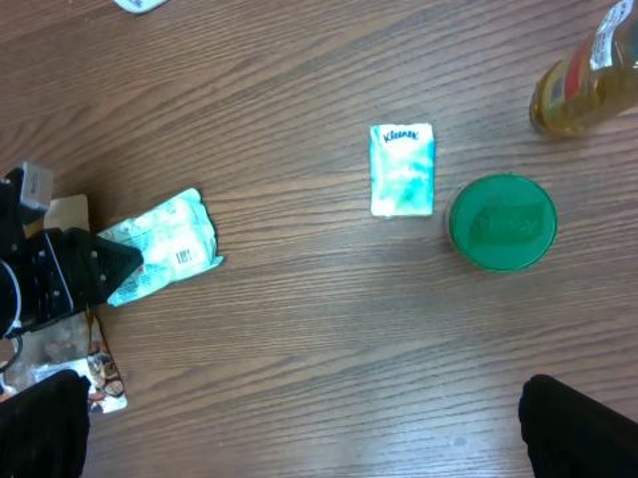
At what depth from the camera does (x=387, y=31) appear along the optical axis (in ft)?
1.219

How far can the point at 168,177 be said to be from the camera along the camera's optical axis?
425mm

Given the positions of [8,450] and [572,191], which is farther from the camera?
[572,191]

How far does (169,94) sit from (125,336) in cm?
25.1

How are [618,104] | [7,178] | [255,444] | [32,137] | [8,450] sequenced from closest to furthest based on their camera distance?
[8,450] → [618,104] → [7,178] → [255,444] → [32,137]

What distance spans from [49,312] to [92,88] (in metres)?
0.239

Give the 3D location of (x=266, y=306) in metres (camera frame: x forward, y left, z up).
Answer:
(0.412, 0.050, -0.064)

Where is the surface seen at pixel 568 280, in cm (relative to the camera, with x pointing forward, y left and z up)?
(35.5, -20.5, -3.5)

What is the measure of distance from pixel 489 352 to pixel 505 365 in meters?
0.017

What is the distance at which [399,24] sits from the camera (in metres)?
0.369

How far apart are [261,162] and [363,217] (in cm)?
10.9

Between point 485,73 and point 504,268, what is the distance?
0.174m

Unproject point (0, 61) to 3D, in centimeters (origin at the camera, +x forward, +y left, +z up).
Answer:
(45.8, 34.5, 19.2)

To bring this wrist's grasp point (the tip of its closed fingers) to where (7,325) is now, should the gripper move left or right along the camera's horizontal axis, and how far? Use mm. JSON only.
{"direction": "left", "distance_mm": 221}

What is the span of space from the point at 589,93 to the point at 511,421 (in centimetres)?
27.1

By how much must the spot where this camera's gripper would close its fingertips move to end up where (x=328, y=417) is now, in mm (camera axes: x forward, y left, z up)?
(312, -10, -134)

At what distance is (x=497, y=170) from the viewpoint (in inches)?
14.19

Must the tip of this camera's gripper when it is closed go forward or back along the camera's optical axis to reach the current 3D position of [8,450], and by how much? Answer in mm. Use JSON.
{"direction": "back", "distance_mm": 25}

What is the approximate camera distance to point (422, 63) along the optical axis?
0.367 meters

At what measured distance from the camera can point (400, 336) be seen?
0.387m

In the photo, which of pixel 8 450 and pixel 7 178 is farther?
pixel 7 178

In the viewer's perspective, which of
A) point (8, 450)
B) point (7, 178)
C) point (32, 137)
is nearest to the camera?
point (8, 450)

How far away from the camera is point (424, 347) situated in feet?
1.259

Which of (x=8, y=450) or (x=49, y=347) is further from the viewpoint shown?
(x=49, y=347)

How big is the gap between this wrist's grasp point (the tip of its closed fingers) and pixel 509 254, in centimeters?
22.8

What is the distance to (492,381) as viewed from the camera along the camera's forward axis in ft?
1.224

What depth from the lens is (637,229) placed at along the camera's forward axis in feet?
1.120
